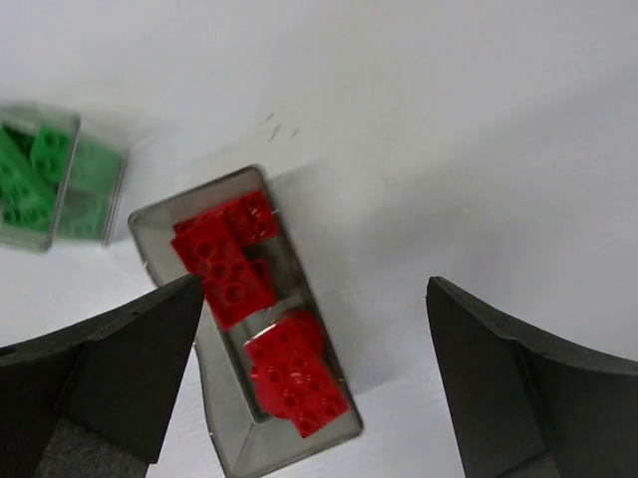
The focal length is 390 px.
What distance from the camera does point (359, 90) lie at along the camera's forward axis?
29.2 cm

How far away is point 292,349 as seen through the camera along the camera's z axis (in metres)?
0.228

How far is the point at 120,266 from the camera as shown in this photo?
286mm

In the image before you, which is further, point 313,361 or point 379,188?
point 379,188

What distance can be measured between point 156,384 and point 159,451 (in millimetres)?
22

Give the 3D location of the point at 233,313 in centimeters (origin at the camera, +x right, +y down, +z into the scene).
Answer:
(-5.7, 4.7, 23.7)

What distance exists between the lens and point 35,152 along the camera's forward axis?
0.246m

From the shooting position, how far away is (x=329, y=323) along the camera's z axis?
0.282m

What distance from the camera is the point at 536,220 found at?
0.935 ft

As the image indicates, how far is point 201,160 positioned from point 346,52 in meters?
0.136

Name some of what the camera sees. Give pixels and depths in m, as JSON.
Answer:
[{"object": "smoky dark grey bin", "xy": [151, 234], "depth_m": 0.285}, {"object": "red studded bricks", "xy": [234, 270], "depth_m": 0.238}]

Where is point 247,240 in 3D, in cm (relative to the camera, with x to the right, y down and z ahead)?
(-5.4, 0.3, 26.5)

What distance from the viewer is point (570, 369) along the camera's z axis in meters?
0.063

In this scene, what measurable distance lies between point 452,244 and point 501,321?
192 millimetres

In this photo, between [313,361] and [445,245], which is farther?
[445,245]

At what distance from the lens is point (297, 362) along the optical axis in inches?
8.90

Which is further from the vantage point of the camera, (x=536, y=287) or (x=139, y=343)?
(x=536, y=287)
